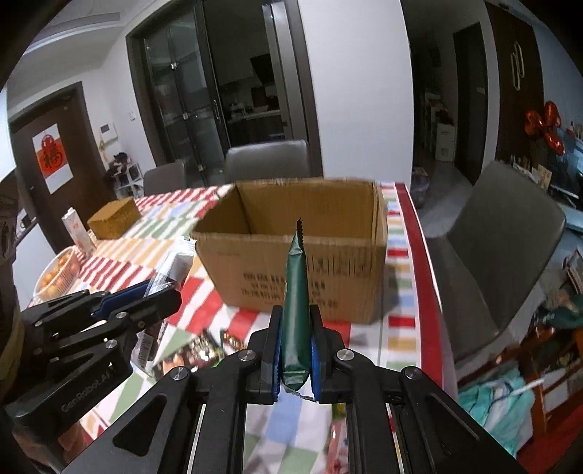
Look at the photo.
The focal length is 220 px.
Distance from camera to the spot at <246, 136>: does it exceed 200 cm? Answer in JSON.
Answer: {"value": true}
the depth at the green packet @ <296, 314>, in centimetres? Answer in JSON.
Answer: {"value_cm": 9.6}
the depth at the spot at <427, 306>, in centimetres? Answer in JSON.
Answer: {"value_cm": 29.4}
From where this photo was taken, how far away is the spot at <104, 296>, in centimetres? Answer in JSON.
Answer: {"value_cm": 11.2}
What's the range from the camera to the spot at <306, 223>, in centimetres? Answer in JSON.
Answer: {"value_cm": 37.8}
